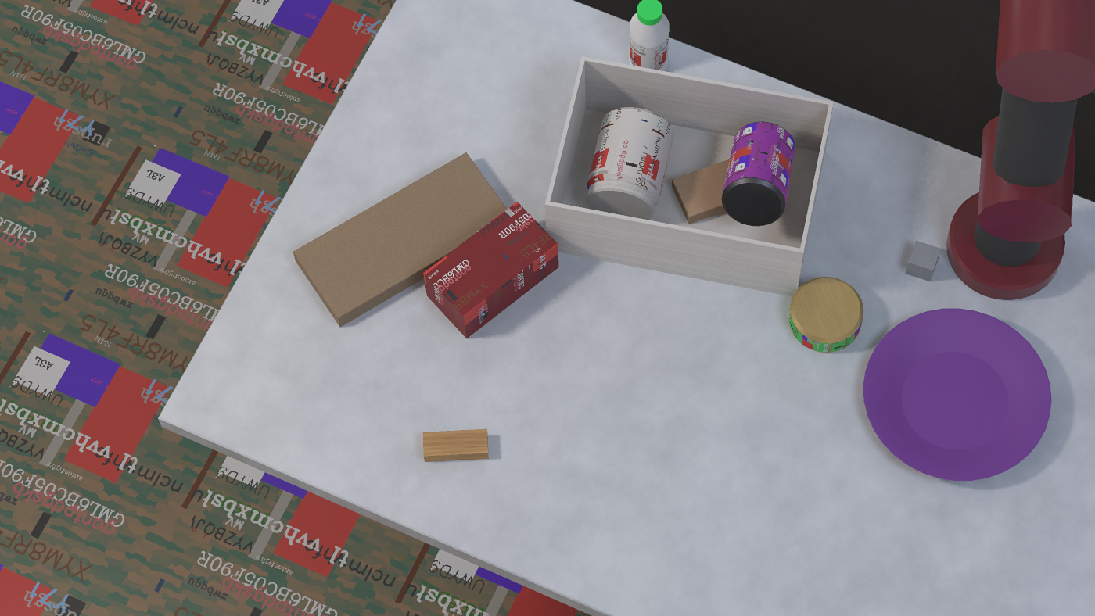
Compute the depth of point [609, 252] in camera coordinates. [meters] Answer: about 2.98 m
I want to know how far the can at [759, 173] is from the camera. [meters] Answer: about 2.91 m
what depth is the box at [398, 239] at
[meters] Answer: about 2.99 m
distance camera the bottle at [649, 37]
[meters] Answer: about 3.02 m
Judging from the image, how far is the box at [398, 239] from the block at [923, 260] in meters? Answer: about 0.62 m
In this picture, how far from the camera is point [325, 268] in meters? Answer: about 2.98 m
